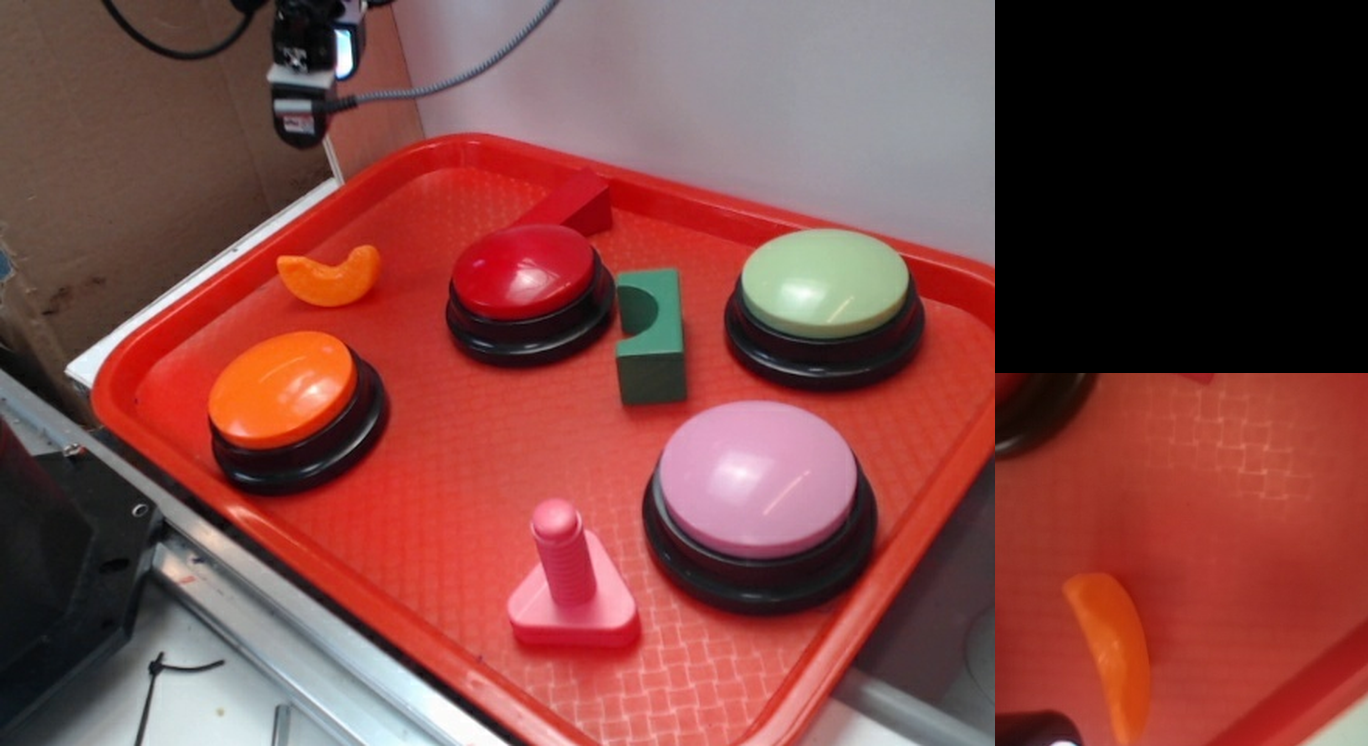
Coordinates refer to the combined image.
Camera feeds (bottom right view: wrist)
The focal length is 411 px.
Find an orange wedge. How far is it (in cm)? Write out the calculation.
Location: (1111, 653)
Opposite edges: (1090, 573), (1144, 727)
Span in the image = √((1144 − 1090)² + (727 − 573)²) = 163 px
Real span ≈ 5.7 cm
Distance = focal length × real span / span in the image = 411 × 5.7 / 163 = 14.4 cm
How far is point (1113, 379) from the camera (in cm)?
13.5
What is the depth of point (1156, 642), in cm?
15.9
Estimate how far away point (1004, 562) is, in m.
0.147
